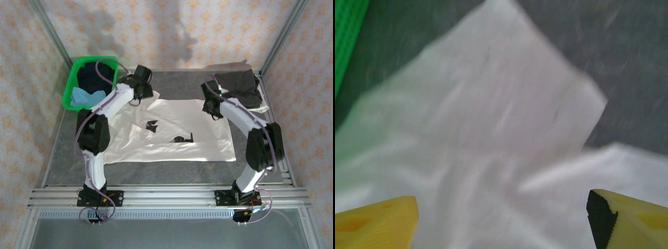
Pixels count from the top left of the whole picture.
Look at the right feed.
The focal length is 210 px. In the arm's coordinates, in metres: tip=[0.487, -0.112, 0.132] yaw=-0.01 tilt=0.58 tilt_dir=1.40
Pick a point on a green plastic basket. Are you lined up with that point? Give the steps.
Green plastic basket: at (348, 42)
Going straight down, the gripper lands at: (491, 172)
Gap right in the image ≈ -0.139 m
Gap up in the image ≈ 0.130 m
Image right, in the arm's axes = (cos(yaw), sin(yaw)) = (cos(-0.01), sin(-0.01)) = (1.000, -0.010)
Image up, in the arm's axes = (-sin(yaw), cos(yaw)) = (0.010, 1.000)
Move = gap right × image right + gap up × image up = -0.139 × (1.000, -0.010) + 0.130 × (0.010, 1.000) = (-0.138, 0.131) m
Goal = tip + move = (0.487, -0.112) + (-0.138, 0.131) = (0.349, 0.019) m
Distance to move = √((-0.138)² + 0.131²) = 0.190 m
Lined up (within 0.02 m)? 0.190 ≥ 0.02, so no
